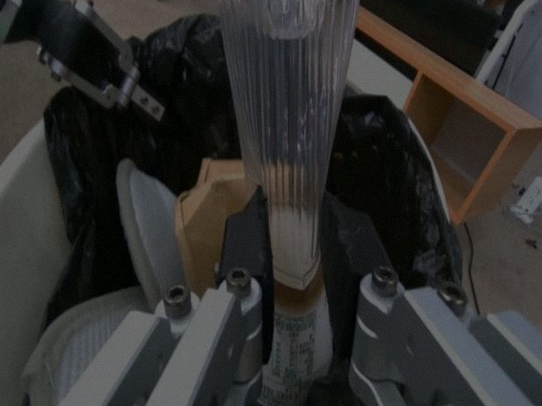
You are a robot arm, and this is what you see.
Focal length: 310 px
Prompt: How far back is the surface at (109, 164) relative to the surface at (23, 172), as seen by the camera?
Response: Approximately 2 inches

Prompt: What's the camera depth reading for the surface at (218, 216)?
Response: Approximately 8 inches

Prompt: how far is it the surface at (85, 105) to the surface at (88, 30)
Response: Approximately 2 inches

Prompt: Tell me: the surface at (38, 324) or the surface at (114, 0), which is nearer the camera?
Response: The surface at (38, 324)

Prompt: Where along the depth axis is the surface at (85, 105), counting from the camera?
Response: Approximately 9 inches

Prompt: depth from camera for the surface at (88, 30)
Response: Approximately 7 inches

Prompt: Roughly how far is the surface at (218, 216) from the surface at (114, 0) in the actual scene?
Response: Approximately 73 inches

